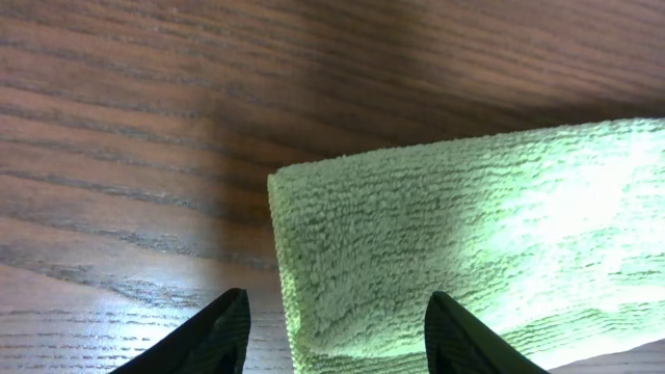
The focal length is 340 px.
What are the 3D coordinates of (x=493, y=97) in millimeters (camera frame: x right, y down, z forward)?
(72, -41, 152)

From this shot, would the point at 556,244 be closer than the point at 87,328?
No

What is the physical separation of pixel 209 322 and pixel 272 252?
59 mm

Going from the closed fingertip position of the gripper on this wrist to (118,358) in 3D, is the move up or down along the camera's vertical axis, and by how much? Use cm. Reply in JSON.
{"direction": "down", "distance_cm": 2.7}

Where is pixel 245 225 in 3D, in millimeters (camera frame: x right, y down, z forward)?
(-34, 14, 127)

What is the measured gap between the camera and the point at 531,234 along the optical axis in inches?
5.13

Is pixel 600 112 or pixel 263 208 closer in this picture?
pixel 263 208

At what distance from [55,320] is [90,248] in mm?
26

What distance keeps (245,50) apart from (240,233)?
0.225 feet

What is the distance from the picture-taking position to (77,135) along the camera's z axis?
113 millimetres

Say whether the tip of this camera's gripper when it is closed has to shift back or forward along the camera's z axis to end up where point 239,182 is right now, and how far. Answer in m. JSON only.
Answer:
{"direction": "forward", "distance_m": 0.031}

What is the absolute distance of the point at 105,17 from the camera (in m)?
0.12

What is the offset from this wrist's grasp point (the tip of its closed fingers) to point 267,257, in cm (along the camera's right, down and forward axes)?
(-2.5, -0.7, 3.4)

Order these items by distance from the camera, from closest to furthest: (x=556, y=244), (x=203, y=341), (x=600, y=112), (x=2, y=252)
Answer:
(x=203, y=341)
(x=2, y=252)
(x=556, y=244)
(x=600, y=112)

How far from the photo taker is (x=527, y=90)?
0.514ft

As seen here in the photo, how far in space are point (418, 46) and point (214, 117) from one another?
3.50 inches

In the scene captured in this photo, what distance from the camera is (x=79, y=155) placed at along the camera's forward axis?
11.4 centimetres

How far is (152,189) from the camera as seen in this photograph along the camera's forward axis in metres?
0.12

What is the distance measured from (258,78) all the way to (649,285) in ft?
0.65

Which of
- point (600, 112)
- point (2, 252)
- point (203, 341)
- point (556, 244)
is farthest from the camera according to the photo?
point (600, 112)

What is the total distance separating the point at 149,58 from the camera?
0.12m

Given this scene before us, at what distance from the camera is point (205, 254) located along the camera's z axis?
12.4 cm

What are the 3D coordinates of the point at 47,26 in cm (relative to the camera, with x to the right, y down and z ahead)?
(-9.5, -5.3, 11.1)

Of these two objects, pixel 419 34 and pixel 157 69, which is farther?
pixel 419 34

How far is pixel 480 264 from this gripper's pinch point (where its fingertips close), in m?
0.06

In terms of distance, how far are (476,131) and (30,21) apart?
0.17 meters

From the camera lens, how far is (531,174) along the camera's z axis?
0.12 m
